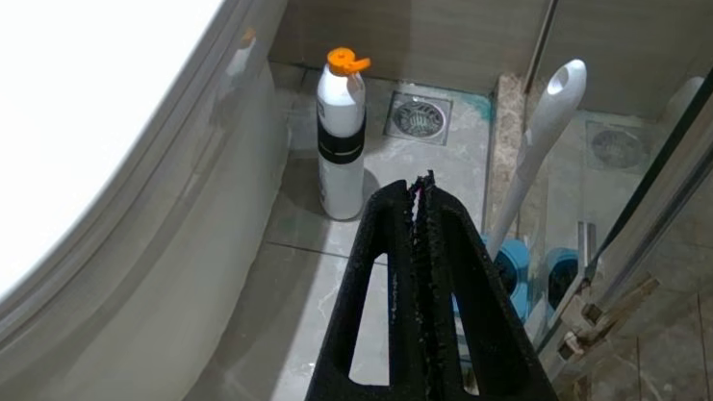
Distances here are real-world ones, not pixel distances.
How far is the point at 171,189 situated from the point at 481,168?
0.606 meters

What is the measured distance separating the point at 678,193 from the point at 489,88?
2.379 feet

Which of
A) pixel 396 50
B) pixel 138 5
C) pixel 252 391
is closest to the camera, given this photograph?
pixel 138 5

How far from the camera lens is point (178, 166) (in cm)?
45.9

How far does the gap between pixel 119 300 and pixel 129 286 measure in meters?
0.012

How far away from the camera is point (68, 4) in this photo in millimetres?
458

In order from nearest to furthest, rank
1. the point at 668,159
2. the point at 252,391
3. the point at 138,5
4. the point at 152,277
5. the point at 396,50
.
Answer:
1. the point at 668,159
2. the point at 138,5
3. the point at 152,277
4. the point at 252,391
5. the point at 396,50

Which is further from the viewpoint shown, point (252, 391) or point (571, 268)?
point (252, 391)

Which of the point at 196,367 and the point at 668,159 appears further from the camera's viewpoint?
the point at 196,367

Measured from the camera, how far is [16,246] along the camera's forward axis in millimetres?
344

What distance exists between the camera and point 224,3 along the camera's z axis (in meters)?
0.473

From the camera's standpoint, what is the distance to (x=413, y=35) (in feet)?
3.267

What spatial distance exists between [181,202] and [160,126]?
8.2 centimetres

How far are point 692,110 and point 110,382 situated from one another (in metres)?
0.557

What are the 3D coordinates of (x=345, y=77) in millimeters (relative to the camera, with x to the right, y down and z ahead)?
(-15, -137, 708)

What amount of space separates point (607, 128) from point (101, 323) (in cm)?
39.5

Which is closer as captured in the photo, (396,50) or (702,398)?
(702,398)

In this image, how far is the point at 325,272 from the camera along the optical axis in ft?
2.798

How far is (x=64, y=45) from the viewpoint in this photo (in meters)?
0.433

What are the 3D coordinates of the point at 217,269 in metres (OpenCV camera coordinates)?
(-0.172, 0.085, 0.755)

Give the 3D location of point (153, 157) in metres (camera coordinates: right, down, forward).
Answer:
(-0.136, -0.028, 0.413)

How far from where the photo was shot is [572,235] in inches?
20.37

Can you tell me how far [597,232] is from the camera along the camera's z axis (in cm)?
46.5
